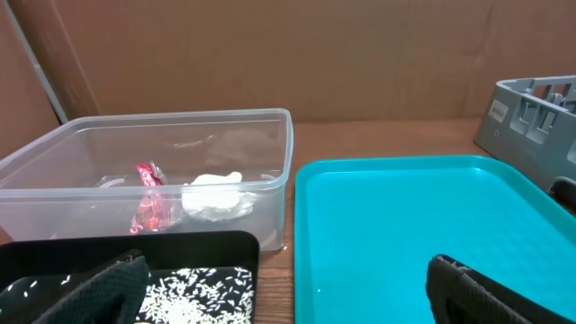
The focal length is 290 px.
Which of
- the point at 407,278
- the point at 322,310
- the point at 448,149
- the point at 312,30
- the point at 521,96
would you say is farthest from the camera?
the point at 312,30

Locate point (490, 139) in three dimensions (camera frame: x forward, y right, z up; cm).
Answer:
(46.3, 32.3, 3.7)

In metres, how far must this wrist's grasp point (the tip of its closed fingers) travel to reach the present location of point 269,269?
0.213

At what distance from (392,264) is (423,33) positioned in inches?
16.76

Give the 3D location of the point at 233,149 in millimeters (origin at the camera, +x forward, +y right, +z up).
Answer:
(436, -82, 20)

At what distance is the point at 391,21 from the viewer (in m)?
0.511

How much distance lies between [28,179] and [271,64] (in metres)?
0.412

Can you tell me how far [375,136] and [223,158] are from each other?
0.927 ft

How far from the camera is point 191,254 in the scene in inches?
11.31

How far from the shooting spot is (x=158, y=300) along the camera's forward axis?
0.874 ft

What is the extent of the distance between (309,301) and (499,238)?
0.219m

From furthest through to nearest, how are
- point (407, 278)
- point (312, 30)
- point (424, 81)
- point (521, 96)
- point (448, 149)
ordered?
point (424, 81) → point (312, 30) → point (448, 149) → point (521, 96) → point (407, 278)

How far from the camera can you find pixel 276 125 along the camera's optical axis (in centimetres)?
41.0

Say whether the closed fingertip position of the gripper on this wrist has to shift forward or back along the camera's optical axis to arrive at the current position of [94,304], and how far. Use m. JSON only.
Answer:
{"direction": "back", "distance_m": 0.025}

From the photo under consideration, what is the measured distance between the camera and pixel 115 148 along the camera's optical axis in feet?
1.434

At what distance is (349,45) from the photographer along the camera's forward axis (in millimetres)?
536

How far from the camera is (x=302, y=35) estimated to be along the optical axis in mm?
534

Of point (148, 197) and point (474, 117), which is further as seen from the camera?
point (474, 117)

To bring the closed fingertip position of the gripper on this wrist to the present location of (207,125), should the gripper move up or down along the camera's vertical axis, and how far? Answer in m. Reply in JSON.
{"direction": "up", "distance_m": 0.087}

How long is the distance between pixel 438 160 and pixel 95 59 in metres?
0.679

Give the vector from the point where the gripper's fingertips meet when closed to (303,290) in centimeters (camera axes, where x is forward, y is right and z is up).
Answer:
(16.6, 1.4, -8.0)

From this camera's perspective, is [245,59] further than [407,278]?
Yes

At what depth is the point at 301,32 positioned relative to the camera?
53.1 centimetres

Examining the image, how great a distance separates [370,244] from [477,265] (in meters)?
0.102

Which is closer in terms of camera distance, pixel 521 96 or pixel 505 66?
pixel 521 96

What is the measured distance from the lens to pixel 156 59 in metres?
0.584

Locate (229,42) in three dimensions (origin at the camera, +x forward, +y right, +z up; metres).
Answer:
(0.552, -0.112, 0.228)
